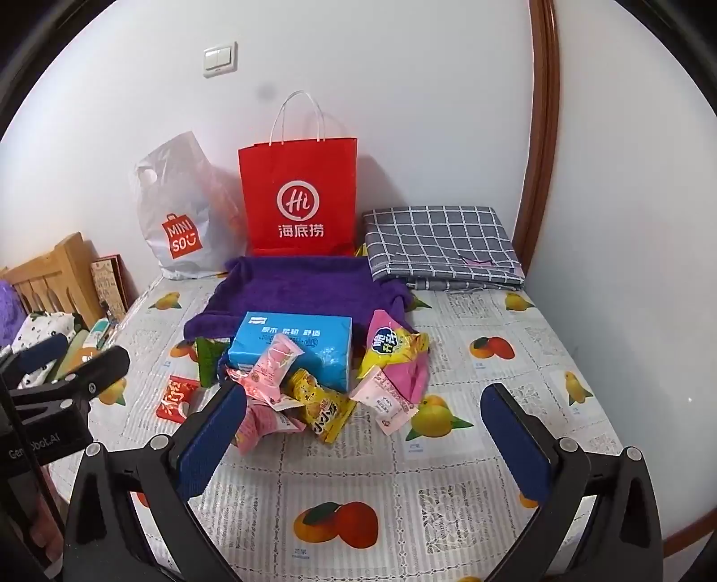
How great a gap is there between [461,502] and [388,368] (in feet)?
0.613

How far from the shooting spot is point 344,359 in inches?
12.69

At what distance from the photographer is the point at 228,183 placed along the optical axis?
581 millimetres

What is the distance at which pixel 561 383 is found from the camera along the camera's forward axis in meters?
0.337

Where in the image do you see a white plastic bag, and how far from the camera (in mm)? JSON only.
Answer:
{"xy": [179, 215], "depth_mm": 452}

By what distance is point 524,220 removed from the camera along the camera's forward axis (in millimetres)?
651

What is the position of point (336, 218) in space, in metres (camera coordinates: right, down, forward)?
(-0.056, -0.172, 0.531)

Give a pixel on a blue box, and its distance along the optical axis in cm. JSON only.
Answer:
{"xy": [322, 349], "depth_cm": 32.8}

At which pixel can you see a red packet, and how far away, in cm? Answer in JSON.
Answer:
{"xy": [176, 399], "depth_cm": 28.6}

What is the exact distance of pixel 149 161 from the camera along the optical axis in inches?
13.54

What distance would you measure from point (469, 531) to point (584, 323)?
0.530 m

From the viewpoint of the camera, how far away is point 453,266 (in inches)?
20.75

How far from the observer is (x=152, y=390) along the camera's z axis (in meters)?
0.311

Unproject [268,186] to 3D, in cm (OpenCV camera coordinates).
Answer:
(-18.6, -22.9, 47.9)

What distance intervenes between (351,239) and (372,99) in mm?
337

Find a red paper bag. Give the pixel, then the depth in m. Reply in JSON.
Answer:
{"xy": [298, 197], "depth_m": 0.497}

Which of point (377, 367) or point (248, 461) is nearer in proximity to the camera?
point (248, 461)

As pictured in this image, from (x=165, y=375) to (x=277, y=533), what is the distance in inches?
11.42

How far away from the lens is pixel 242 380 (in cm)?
31.1

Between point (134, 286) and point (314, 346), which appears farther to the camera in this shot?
point (134, 286)

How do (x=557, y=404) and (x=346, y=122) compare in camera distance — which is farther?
(x=346, y=122)
